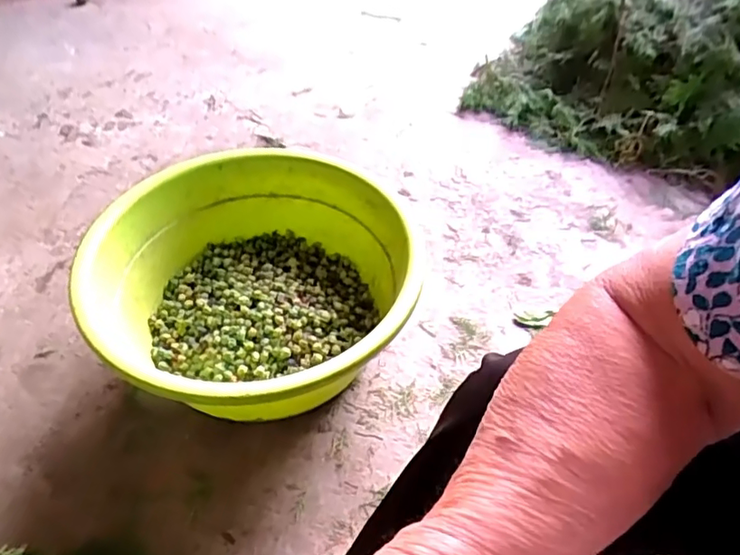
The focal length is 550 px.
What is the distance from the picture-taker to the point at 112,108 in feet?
4.183

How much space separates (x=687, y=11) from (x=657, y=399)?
128.5 centimetres

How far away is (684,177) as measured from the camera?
1147mm

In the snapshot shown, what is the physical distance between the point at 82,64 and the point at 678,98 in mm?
1409

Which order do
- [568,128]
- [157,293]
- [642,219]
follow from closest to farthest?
1. [157,293]
2. [642,219]
3. [568,128]

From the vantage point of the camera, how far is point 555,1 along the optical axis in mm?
1429

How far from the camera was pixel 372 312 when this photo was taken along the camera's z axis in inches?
33.13

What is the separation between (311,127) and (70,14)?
97.6 cm

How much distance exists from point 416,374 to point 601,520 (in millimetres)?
608

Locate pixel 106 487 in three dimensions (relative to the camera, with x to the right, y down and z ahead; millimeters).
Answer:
(-334, 267, 703)

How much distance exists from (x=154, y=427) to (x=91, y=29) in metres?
1.313

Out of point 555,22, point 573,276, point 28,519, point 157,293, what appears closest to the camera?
point 28,519

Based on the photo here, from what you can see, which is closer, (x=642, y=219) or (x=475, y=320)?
(x=475, y=320)

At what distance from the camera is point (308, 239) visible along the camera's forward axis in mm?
921

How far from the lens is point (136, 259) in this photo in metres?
0.795

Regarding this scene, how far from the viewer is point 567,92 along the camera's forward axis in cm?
135.5

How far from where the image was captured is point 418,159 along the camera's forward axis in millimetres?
1157

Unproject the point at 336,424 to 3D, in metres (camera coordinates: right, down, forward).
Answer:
(-0.046, 0.204, 0.769)

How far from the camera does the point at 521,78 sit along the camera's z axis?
135.7 centimetres

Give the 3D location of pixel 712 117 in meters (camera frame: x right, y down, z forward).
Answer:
(0.705, -0.329, 1.142)

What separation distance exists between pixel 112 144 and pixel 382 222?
2.349 feet

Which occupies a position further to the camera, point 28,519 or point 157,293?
point 157,293

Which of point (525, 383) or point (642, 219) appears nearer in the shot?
point (525, 383)
